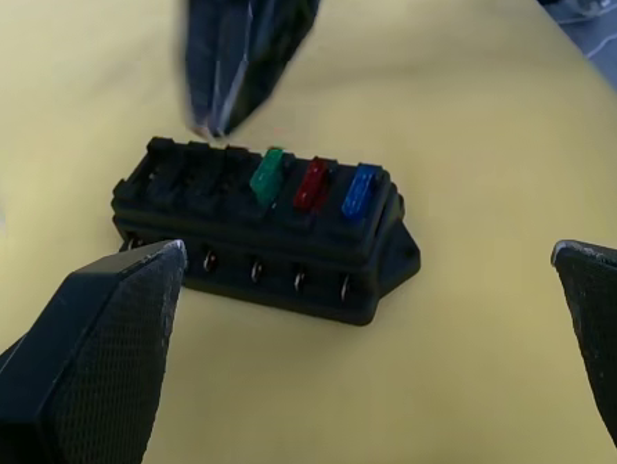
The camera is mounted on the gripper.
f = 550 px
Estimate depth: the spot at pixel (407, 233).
It's 18.3 centimetres away.

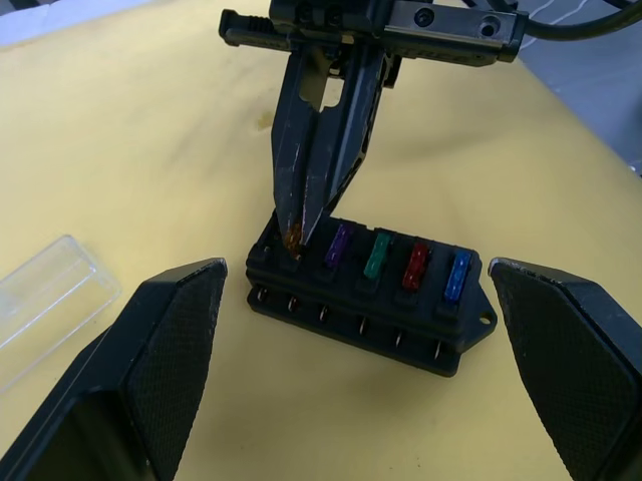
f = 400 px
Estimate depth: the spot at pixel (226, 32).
It's 16.7 centimetres away.

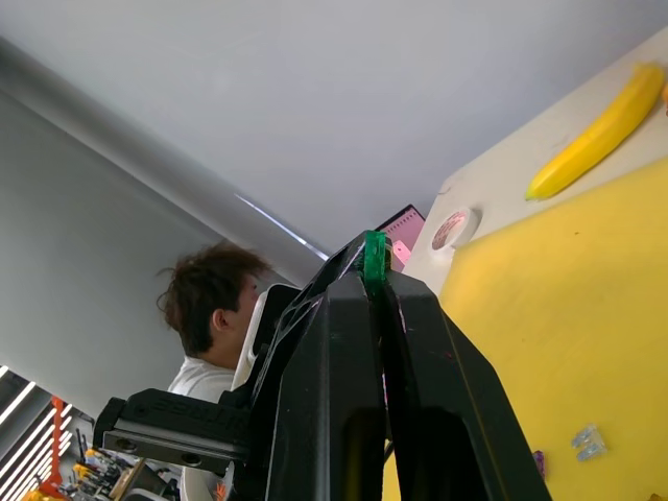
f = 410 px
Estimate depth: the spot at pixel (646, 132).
It's 42.8 centimetres away.

